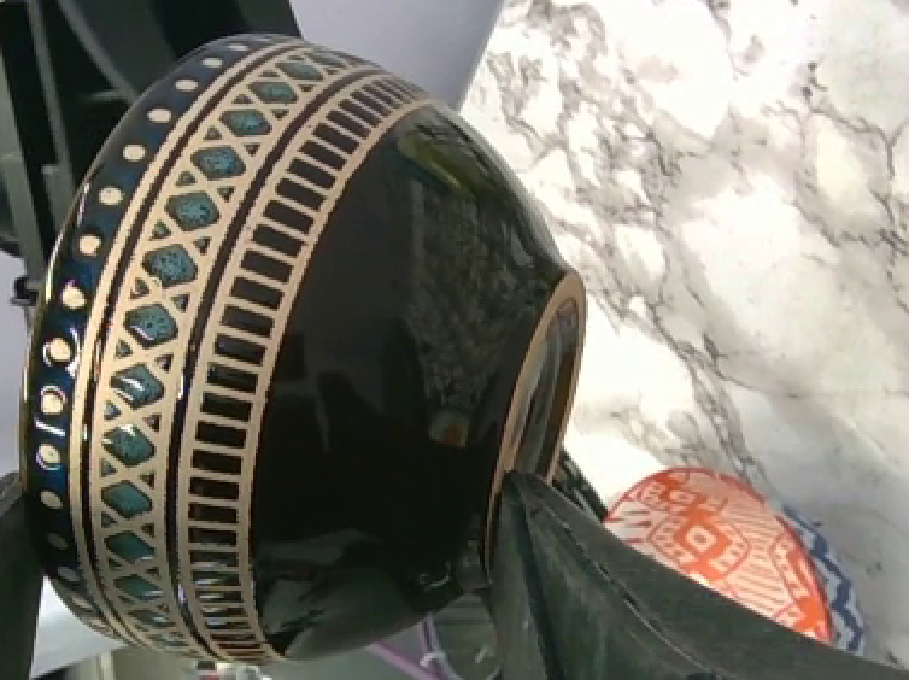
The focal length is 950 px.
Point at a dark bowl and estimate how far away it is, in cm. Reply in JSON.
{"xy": [309, 319], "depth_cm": 12.6}
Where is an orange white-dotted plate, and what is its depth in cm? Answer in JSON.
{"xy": [690, 517], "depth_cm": 34.2}
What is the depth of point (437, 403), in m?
0.134
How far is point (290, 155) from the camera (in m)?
0.130
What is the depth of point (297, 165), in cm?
12.9
